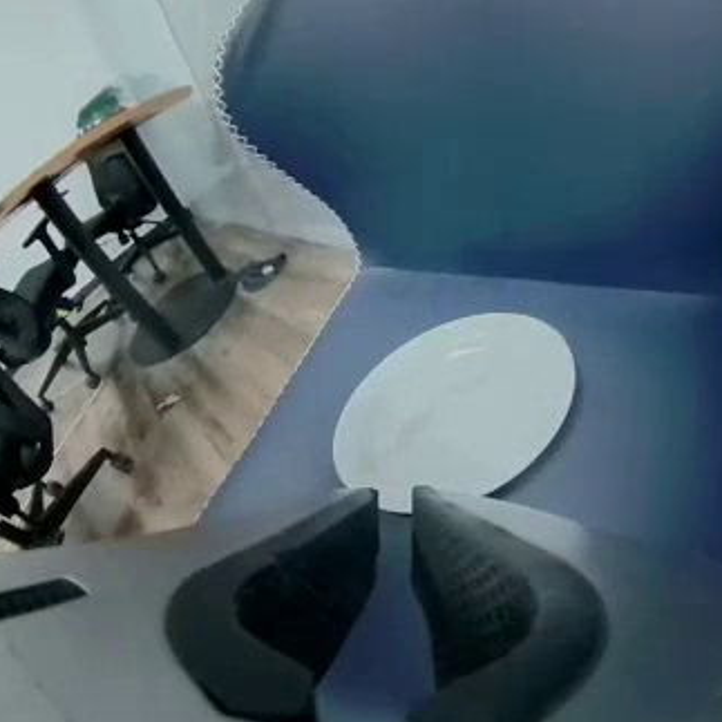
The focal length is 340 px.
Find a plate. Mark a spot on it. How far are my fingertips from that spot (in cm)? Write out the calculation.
Where the fingertips would meet: at (376, 483), depth ≈ 10.7 cm
Plate: at (454, 401), depth ≈ 24.1 cm
Ahead = object depth - fingertip depth = 24.1 - 10.7 = 13.4 cm
Right of the fingertips ≈ 4.9 cm
Down from the fingertips ≈ 0.3 cm
Straight-line distance = sqrt(ahead^2 + right^2 + down^2) = sqrt(13.4^2 + 4.9^2 + 0.3^2) = 14.3 cm
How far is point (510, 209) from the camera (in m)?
0.259
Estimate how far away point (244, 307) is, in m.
1.264
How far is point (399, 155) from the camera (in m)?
0.261
